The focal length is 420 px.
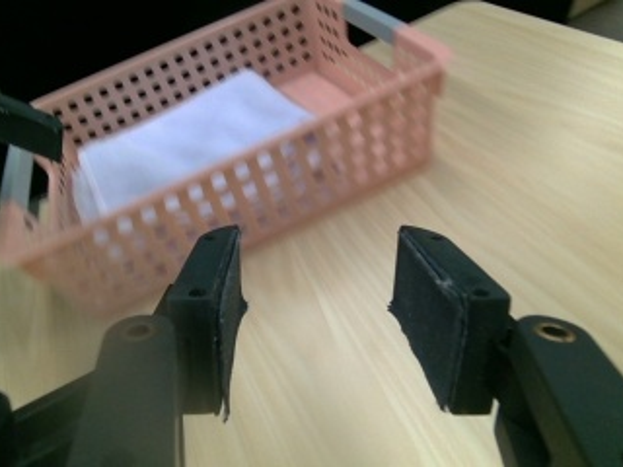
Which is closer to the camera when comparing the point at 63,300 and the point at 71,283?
the point at 71,283

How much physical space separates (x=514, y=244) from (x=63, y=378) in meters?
0.292

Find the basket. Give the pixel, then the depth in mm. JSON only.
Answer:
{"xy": [259, 183], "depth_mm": 261}

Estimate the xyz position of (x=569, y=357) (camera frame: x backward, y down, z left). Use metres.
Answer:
(-0.065, 0.018, -0.038)

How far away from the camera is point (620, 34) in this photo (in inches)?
56.86

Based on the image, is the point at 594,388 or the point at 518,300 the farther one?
the point at 518,300

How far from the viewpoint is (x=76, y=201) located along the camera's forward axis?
0.337 meters

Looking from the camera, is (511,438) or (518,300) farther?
(518,300)

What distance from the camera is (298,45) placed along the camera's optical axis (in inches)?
16.11

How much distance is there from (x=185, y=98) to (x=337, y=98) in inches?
5.80

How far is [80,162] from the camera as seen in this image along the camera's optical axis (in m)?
0.366

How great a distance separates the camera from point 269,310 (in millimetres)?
261

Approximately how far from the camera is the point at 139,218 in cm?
23.8

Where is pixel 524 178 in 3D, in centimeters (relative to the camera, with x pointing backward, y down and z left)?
(-29.0, -3.7, -14.0)

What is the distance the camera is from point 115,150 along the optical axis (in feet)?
1.190

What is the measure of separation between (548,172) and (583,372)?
0.262 meters

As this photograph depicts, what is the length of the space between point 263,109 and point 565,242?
0.803 ft

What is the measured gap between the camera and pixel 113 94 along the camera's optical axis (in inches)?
14.72
